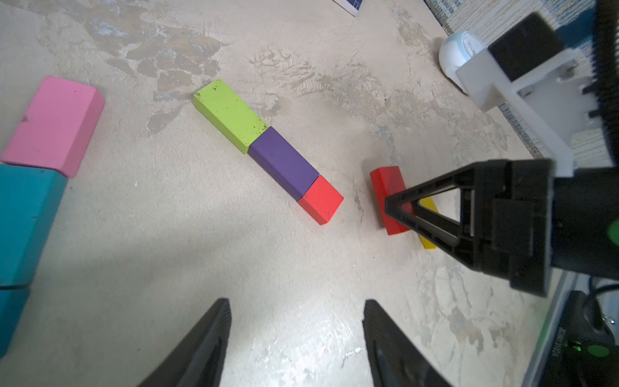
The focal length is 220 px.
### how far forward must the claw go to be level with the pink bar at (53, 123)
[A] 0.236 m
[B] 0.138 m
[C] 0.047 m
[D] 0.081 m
D

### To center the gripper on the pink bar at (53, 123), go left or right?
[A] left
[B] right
A

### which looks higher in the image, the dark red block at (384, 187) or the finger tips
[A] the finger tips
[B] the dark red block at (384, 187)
B

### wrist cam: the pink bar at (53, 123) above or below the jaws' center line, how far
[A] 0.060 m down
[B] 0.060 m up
B

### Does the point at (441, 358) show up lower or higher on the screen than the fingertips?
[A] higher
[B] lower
B

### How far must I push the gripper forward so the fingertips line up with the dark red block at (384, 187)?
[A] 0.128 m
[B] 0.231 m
A

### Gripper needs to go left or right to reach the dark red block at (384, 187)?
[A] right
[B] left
A

